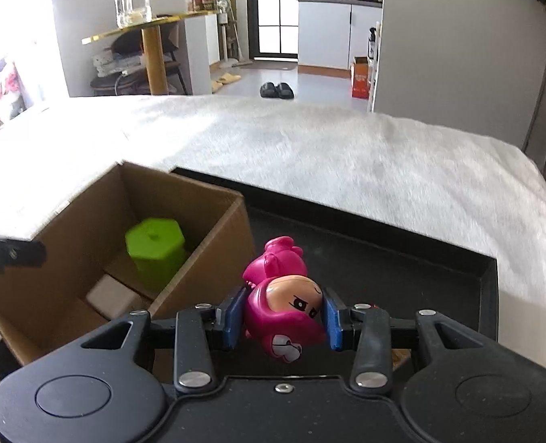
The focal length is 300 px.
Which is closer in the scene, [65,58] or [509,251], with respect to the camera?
[509,251]

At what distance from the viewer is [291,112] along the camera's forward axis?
0.644 metres

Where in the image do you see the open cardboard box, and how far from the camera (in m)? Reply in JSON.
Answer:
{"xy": [203, 274], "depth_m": 0.196}

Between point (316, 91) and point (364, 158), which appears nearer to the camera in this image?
point (364, 158)

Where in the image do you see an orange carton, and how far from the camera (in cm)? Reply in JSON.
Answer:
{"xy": [359, 77], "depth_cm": 194.6}

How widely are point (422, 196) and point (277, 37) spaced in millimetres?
3247

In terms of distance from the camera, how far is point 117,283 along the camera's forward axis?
258 millimetres

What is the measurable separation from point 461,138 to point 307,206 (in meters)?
0.443

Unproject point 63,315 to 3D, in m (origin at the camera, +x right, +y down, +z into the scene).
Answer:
(-0.215, 0.096, 0.241)

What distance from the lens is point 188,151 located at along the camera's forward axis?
51.6cm

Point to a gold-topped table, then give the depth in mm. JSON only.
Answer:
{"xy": [151, 24], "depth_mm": 748}

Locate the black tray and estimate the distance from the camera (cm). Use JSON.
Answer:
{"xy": [397, 254], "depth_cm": 30.3}

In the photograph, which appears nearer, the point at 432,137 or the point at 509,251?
the point at 509,251

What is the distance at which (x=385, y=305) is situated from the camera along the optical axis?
26.0cm

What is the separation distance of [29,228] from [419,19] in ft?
5.352

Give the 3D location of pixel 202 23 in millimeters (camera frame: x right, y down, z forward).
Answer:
(-475, -1295, 1619)

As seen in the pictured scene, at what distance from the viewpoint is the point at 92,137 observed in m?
0.611

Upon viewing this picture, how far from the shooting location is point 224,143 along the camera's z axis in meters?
0.539

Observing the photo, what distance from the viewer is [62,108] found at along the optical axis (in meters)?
0.874

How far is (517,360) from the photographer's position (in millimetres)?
49

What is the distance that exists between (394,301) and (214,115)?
556 mm
